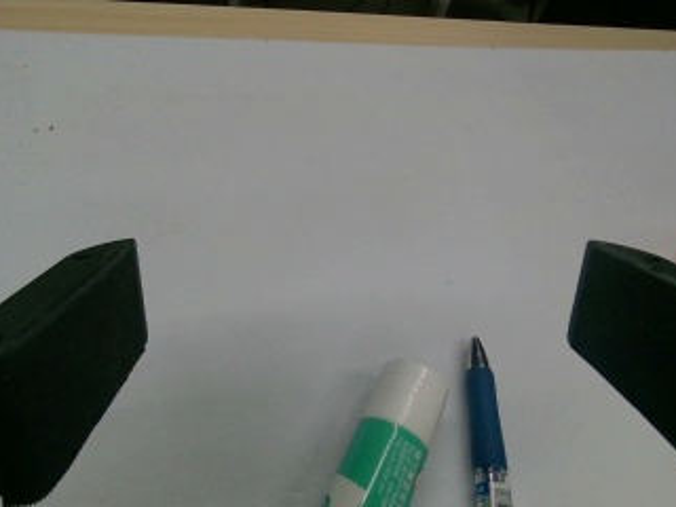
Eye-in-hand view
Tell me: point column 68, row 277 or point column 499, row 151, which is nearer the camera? point column 68, row 277
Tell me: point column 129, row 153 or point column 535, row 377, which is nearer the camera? point column 535, row 377
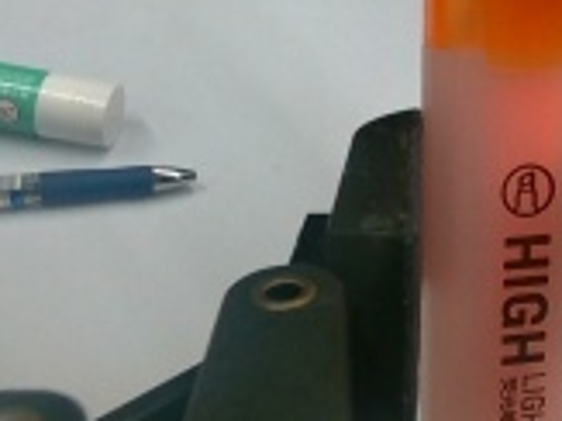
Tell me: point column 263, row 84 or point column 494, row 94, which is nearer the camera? point column 494, row 94
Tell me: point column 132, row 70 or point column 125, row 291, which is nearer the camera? point column 125, row 291
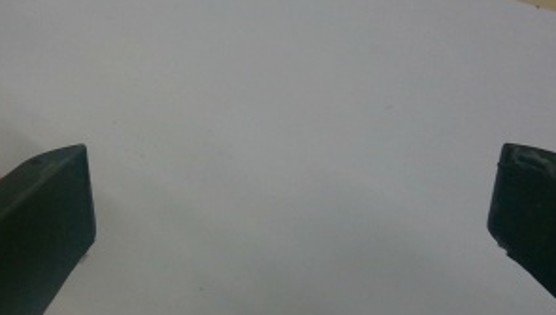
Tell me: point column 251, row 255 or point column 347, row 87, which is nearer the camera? point column 251, row 255
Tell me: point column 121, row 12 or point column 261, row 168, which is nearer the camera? point column 261, row 168
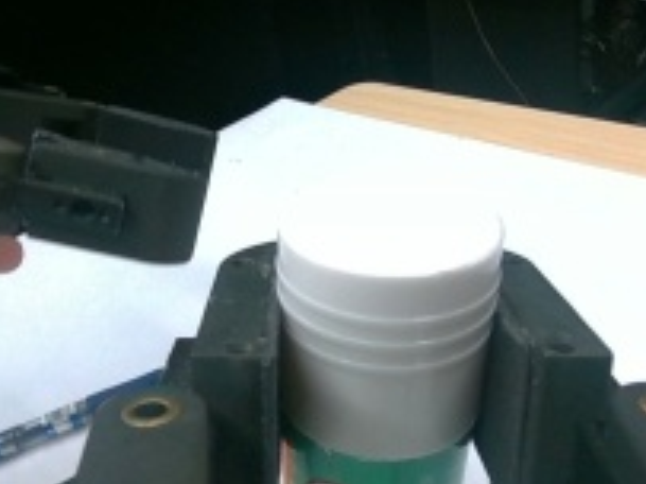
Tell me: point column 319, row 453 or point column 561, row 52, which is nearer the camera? point column 319, row 453
